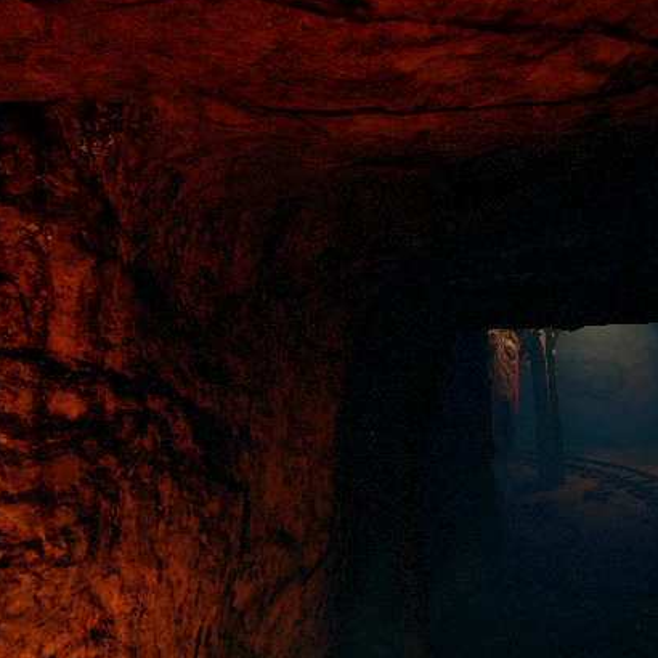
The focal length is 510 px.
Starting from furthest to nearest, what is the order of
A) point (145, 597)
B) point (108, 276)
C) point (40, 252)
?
point (145, 597), point (108, 276), point (40, 252)

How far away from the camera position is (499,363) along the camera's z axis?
9701mm

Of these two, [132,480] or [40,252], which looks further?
[132,480]

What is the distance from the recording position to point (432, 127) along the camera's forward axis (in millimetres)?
1871

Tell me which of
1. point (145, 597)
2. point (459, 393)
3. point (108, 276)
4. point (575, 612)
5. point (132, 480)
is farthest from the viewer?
point (459, 393)

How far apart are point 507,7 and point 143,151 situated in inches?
56.8

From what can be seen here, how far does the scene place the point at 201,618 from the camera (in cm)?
330

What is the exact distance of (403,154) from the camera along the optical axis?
2268 millimetres

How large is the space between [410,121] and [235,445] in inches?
95.4

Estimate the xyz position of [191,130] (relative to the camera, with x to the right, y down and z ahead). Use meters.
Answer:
(-0.53, -0.78, 2.01)

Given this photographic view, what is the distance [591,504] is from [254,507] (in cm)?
853

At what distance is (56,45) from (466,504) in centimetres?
696

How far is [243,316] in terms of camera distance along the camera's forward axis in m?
3.43

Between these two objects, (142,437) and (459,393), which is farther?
(459,393)

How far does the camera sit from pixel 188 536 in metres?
3.09

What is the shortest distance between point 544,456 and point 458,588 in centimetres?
585

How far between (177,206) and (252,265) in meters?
0.82

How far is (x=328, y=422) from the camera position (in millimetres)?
3978

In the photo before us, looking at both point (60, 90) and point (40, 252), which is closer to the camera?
point (60, 90)

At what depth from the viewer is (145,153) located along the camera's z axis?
205 centimetres

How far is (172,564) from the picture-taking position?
300 centimetres

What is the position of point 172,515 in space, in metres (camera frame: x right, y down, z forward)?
(-0.87, 1.04, 2.97)

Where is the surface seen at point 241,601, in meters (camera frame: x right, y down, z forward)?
(-0.61, 1.93, 3.77)
